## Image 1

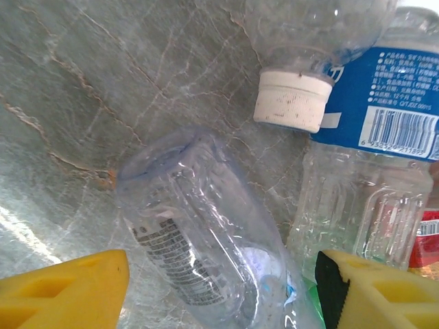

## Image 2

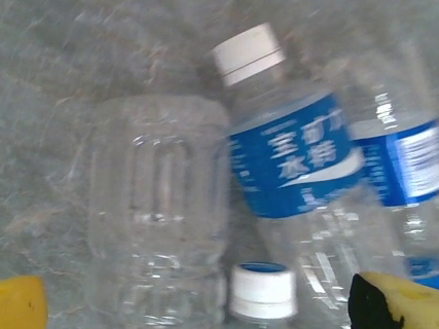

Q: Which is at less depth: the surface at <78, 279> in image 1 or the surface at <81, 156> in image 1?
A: surface at <78, 279> in image 1
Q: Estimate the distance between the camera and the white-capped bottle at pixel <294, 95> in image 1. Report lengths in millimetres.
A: 109
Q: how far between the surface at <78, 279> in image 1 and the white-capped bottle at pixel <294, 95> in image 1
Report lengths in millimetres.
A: 97
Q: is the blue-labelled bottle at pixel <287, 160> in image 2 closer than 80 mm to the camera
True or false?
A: False.
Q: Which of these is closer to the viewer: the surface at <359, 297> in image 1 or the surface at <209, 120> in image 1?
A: surface at <359, 297> in image 1
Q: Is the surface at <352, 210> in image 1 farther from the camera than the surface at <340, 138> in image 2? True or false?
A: False.
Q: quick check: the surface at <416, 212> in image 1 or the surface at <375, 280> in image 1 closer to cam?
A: surface at <375, 280> in image 1
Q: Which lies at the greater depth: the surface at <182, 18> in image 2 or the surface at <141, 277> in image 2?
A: surface at <182, 18> in image 2
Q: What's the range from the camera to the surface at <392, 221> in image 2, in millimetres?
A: 236
